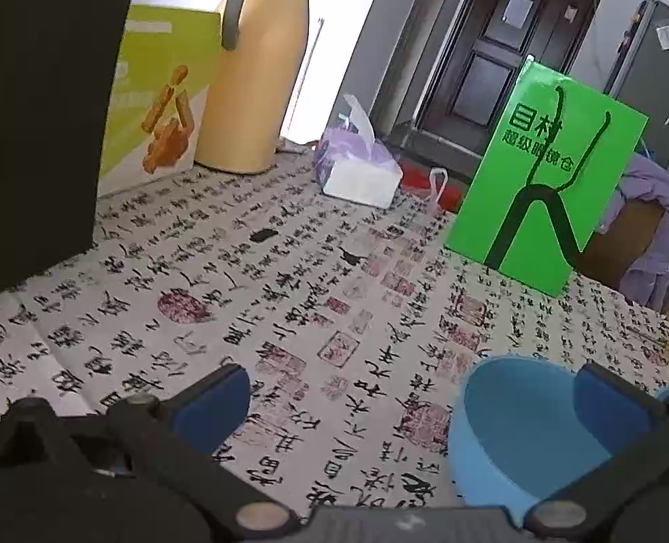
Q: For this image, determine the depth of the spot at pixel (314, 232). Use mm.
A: 617
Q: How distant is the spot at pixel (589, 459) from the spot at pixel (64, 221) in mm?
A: 468
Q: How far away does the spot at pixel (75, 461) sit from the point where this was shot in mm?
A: 73
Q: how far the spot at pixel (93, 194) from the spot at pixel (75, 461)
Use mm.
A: 386
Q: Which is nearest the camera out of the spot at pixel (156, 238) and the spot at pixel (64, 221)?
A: spot at pixel (64, 221)
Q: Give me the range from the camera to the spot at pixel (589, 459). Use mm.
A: 343
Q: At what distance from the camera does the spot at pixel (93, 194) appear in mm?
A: 407
